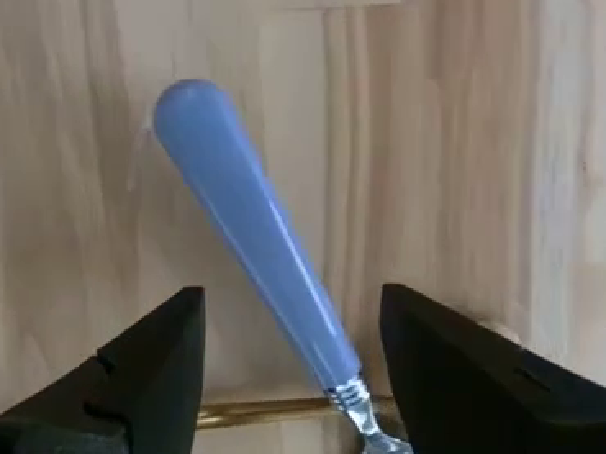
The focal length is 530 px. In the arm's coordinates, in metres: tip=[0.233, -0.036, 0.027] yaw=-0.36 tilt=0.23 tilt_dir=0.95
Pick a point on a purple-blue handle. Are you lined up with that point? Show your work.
Purple-blue handle: at (200, 133)
Spot straight below the gripper: (279, 272)
Gap right in the image: about -0.021 m
Gap up in the image: about 0.035 m
Image right, in the arm's axes = (cos(yaw), sin(yaw)) = (cos(-0.36), sin(-0.36)) = (0.936, -0.352)
Image up, in the arm's axes = (-sin(yaw), cos(yaw)) = (0.352, 0.936)
Move = gap right * image right + gap up * image up = -0.021 * (0.936, -0.352) + 0.035 * (0.352, 0.936) = (-0.007, 0.040) m
Target = tip + move = (0.233, -0.036) + (-0.007, 0.040) = (0.226, 0.004) m
Length of the move = sqrt((-0.007)^2 + 0.040^2) = 0.041 m
Lined up (within 0.02 m)? 0.041 >= 0.02, so no
